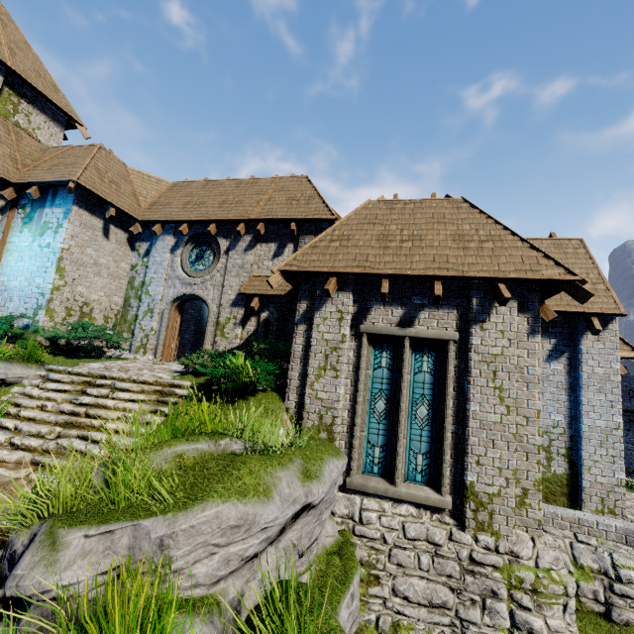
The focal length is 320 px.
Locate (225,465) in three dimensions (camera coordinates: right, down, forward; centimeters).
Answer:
(-126, 203, 436)

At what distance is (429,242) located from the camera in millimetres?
8500

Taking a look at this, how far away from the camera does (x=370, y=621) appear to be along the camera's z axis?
6.47 metres

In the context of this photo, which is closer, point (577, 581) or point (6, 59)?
point (577, 581)

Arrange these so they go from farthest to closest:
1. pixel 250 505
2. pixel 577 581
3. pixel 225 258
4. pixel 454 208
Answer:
pixel 225 258 > pixel 454 208 > pixel 577 581 > pixel 250 505

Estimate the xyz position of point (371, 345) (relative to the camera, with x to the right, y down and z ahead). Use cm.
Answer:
(143, 73, 822)

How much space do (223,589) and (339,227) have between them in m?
8.57

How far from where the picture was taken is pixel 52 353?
10.9 metres

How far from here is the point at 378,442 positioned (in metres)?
7.80

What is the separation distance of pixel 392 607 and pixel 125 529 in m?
6.01

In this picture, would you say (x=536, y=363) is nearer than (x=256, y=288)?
Yes

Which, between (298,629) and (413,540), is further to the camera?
(413,540)

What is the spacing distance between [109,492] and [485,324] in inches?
301

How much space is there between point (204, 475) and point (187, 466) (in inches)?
19.5

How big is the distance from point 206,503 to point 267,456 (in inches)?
58.4

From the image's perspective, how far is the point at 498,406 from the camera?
23.0ft

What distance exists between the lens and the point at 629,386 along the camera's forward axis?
77.6ft

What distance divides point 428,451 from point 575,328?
6397 mm

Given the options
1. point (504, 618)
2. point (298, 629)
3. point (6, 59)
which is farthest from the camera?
point (6, 59)

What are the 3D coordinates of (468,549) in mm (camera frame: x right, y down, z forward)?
(3150, 4843, 6609)

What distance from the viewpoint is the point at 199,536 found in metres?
3.39

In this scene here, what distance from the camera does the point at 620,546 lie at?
7.16 metres

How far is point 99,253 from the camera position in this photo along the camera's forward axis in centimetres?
1275
